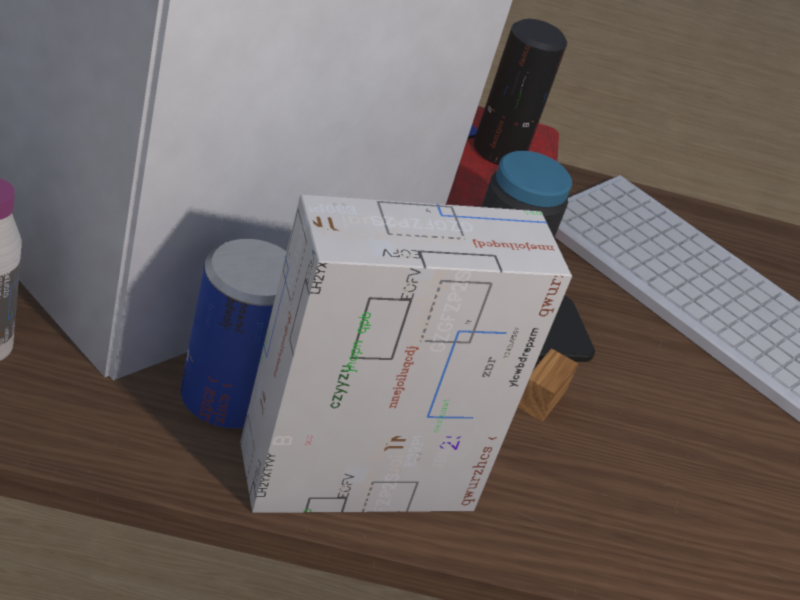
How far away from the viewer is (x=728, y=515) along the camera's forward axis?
97.3cm

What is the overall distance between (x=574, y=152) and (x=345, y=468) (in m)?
2.291

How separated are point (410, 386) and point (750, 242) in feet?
1.880

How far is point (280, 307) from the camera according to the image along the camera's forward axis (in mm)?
814

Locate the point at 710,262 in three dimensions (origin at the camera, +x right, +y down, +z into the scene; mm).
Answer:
(280, -34, 1196)

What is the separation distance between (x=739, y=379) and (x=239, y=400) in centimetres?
44.2

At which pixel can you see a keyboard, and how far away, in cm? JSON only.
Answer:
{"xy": [690, 285], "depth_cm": 116.0}

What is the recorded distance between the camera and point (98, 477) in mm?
856

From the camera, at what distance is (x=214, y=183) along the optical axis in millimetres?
868

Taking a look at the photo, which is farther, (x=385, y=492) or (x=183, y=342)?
(x=183, y=342)

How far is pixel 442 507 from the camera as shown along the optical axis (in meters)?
0.903

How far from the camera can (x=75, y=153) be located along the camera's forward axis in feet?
2.834

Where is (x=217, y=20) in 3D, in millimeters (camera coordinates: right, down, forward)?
(-107, -164, 778)

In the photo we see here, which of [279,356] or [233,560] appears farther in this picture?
[233,560]

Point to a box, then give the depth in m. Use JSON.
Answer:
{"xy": [397, 354], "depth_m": 0.795}

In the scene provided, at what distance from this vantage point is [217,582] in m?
1.887

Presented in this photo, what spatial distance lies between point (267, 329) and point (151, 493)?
0.130 m

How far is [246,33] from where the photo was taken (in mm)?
801

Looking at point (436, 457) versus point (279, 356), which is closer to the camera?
point (279, 356)
